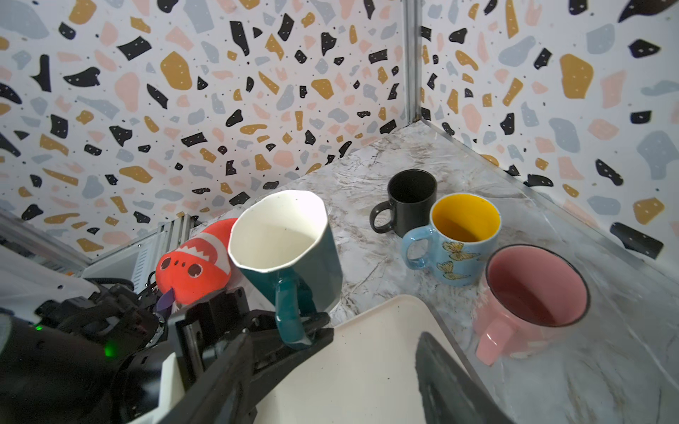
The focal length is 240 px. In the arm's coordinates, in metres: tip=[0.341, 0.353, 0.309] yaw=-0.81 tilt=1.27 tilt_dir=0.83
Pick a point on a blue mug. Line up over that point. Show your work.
Blue mug: at (455, 256)
Where the gripper would land: below the image
Error right in the image ~ 0.125 m
Error up in the image ~ 0.154 m
Image right, in the arm's axes = (cos(yaw), sin(yaw)) = (cos(-0.81), sin(-0.81)) = (0.689, -0.724)
Image up, in the arm's axes = (-sin(yaw), cos(yaw)) = (0.724, 0.689)
Move = error right * image right + error up * image up = 0.125 * (0.689, -0.724) + 0.154 * (0.724, 0.689) = (0.198, 0.016) m
New position = tip + move = (0.341, 0.353) + (0.198, 0.016) = (0.539, 0.369) m
Distance to move = sqrt(0.198**2 + 0.016**2) = 0.199 m
Lined up before moving (within 0.02 m)? 0.199 >= 0.02, so no
